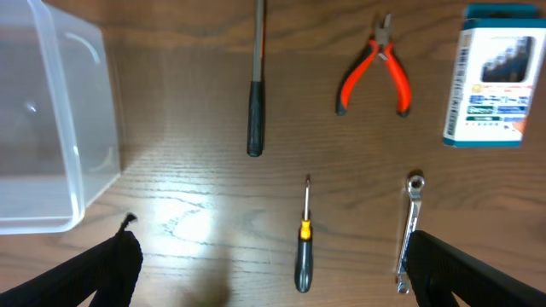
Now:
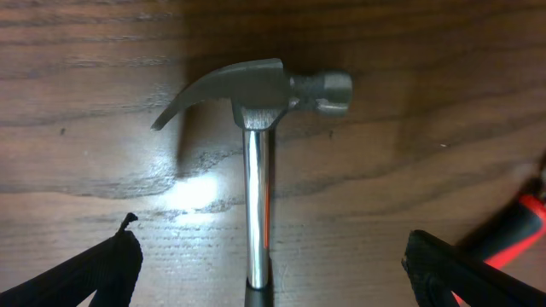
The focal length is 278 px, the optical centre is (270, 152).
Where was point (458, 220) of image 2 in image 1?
[346, 56]
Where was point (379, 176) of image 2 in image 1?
[308, 30]
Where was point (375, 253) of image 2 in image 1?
[311, 74]
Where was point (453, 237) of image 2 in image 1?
[345, 66]
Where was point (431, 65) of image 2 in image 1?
out of view
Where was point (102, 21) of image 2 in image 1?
out of view
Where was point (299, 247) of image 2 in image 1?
[276, 68]
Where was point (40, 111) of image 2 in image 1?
out of view
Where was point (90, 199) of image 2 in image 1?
[185, 36]
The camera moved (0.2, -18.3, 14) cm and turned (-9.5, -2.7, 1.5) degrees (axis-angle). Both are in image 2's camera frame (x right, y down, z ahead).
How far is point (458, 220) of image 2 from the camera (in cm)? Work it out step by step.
Match in image 1: (346, 56)
Lens distortion: small
With the camera's turn undone = (346, 56) rotated by (9.5, 2.7, -1.5) degrees = (363, -4)
Parallax in y = -4 - 220 = -224 px
Pixels from centre = -4 - 152 = -156 px
Depth = (focal length × move down - pixels from centre × move ahead) / parallax = (278 × (-18.3) - (-156) × 14) / (-224) = (-5087.4 - (-2184)) / (-224) = -2903.4 / (-224) = 13.0 cm
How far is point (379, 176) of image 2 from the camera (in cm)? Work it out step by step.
Match in image 1: (308, 30)
Lens distortion: small
With the camera's turn undone = (308, 30) rotated by (9.5, 2.7, -1.5) degrees = (322, -32)
Parallax in y = -32 - 176 = -208 px
Pixels from centre = -32 - 152 = -184 px
Depth = (focal length × move down - pixels from centre × move ahead) / parallax = (278 × (-18.3) - (-184) × 14) / (-208) = (-5087.4 - (-2576)) / (-208) = -2511.4 / (-208) = 12.1 cm
